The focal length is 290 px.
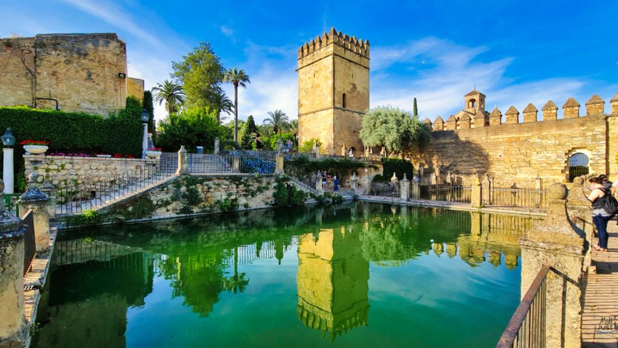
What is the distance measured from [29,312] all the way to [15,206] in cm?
647

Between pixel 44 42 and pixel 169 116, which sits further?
pixel 169 116

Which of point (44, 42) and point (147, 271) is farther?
point (44, 42)

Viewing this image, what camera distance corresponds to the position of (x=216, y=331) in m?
3.91

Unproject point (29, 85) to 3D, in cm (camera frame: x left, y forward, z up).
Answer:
(1321, 1354, 421)

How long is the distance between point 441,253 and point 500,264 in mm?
1226

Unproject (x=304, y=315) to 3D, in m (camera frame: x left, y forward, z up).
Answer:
(0.06, 4.40, -2.16)

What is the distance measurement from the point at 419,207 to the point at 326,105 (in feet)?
57.7

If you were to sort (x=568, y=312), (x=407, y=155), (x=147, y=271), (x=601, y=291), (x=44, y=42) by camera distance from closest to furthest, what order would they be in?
(x=568, y=312)
(x=601, y=291)
(x=147, y=271)
(x=44, y=42)
(x=407, y=155)

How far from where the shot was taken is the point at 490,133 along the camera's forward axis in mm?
24290

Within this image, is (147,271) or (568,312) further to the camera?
(147,271)

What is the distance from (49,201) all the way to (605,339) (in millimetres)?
12012

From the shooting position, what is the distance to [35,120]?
1190 cm

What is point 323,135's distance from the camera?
29.9 metres

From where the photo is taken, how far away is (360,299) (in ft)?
16.1

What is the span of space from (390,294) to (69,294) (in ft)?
18.0

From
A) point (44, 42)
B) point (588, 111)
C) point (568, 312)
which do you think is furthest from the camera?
point (588, 111)

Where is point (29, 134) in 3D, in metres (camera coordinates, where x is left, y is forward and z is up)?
(11.48, 11.77, 1.62)

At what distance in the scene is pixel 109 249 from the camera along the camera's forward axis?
24.2 ft

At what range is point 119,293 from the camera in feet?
16.3

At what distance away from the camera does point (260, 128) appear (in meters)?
42.5

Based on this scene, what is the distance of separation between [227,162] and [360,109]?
19.2 meters

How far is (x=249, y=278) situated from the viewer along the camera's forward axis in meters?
5.81
